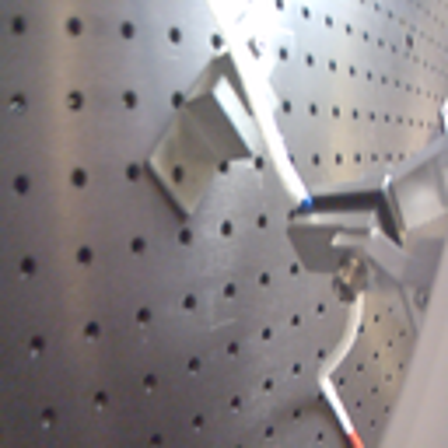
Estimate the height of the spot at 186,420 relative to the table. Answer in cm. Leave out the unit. 0.0
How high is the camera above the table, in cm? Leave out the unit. 15.4
